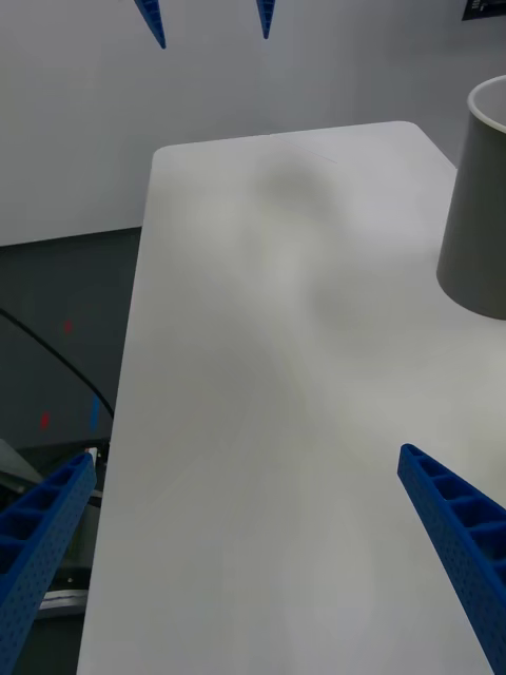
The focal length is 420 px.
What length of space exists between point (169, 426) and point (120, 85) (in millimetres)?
1544

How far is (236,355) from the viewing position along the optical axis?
514 mm

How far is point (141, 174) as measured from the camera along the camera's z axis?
1.789 meters

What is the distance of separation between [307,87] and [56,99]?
37.66 inches

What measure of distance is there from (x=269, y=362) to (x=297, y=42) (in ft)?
4.934

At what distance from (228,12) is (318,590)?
1715 mm

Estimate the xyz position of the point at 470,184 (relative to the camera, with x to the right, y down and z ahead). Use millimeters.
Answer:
(245, -173, 453)

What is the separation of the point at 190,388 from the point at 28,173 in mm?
1662

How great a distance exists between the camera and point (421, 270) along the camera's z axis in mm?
609

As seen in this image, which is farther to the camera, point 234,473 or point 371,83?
point 371,83

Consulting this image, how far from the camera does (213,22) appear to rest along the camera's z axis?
4.659 ft

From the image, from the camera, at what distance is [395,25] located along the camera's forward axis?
1507mm

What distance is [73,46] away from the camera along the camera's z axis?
141.6cm

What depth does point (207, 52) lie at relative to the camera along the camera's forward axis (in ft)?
4.857

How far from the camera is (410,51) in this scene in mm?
1578

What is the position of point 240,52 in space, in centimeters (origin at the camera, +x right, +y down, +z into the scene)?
(-2.9, -105.4, 149.5)

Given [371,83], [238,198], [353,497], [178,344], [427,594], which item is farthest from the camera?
[371,83]

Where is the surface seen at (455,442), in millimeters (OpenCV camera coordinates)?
(213, 105, 423)

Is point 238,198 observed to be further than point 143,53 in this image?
No

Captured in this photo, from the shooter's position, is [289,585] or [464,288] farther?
[464,288]

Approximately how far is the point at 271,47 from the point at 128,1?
1.661 feet

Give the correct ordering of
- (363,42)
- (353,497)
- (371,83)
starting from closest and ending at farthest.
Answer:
(353,497) → (363,42) → (371,83)

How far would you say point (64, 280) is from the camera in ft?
6.012
